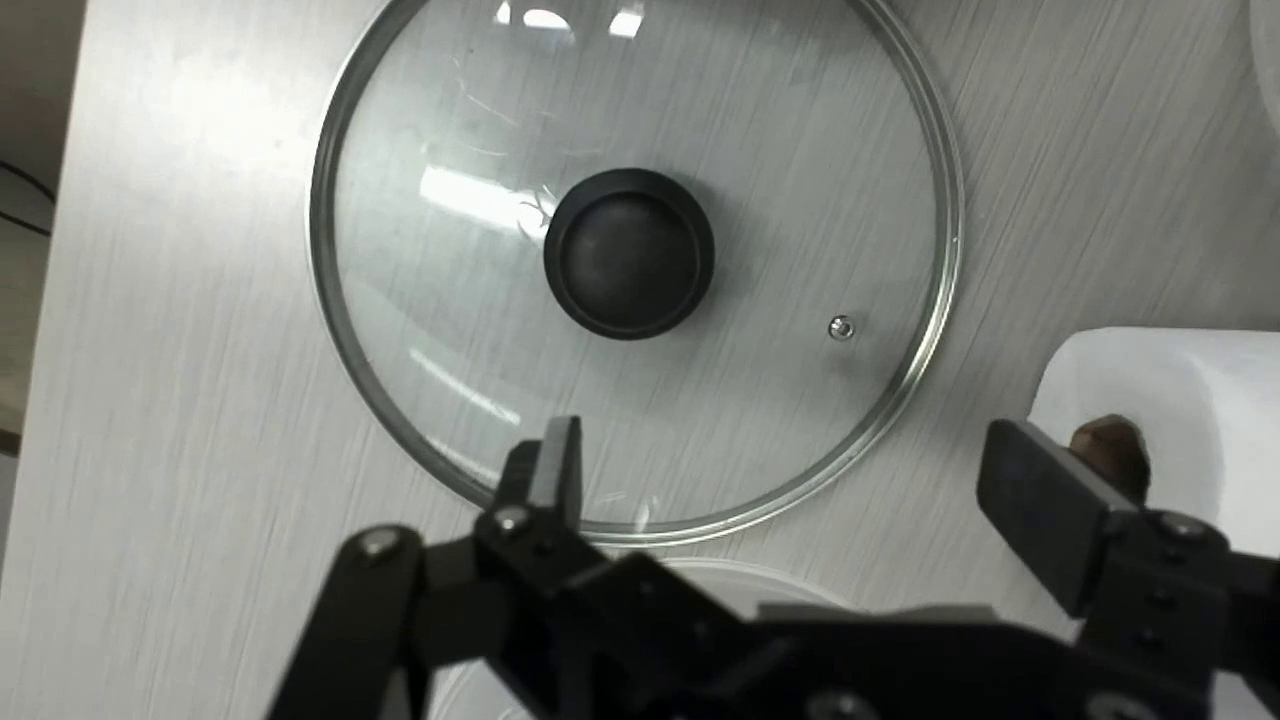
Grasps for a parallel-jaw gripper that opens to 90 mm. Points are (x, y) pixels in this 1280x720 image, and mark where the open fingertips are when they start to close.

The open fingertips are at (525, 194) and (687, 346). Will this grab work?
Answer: Yes

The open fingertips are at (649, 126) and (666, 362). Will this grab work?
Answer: Yes

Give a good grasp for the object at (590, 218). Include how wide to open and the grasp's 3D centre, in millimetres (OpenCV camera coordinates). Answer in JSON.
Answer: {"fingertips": [[520, 230], [739, 271]], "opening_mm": 83, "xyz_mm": [-3, -40, 272]}

